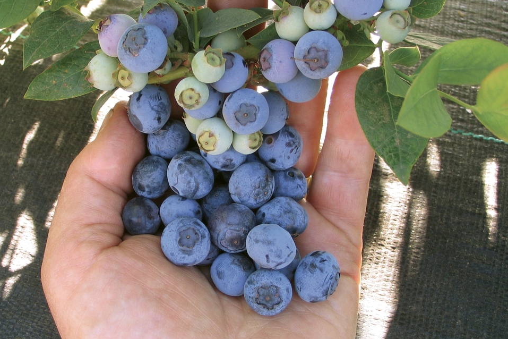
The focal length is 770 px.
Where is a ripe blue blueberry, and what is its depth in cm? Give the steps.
Pixel: (186, 242)
Opposite edges: (160, 242), (211, 242)
Span in pixels = 211 - 160 = 51 px
Actual span ≈ 1.7 cm
Distance from the camera = focal length * actual span / span in pixels = 770 * 1.7 / 51 = 25.7 cm
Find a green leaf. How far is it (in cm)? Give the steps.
Pixel: (385, 124)
Opposite edges: (362, 74), (407, 182)
Span in pixels = sqrt((407 - 362)^2 + (182 - 74)^2) = 117 px
Actual span ≈ 3.3 cm
Distance from the camera = focal length * actual span / span in pixels = 770 * 3.3 / 117 = 21.7 cm
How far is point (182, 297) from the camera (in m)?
0.262
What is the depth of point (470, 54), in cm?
18.4
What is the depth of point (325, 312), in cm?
27.6
